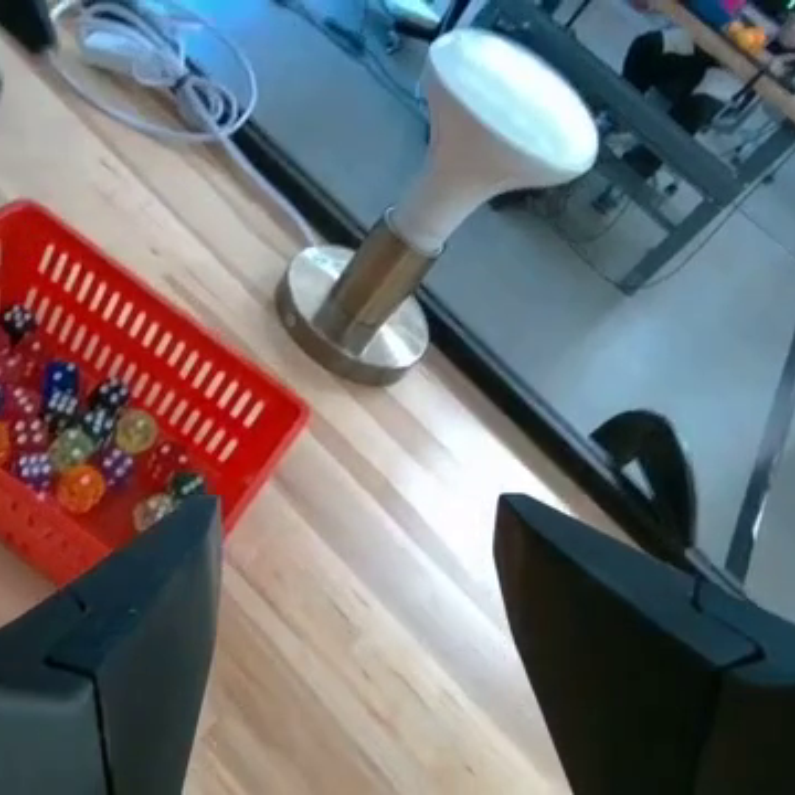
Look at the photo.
1. Is the fingertip distance to the white ball-shaped lamp at (464, 177) shorter than 5.4 in? (yes/no)
no
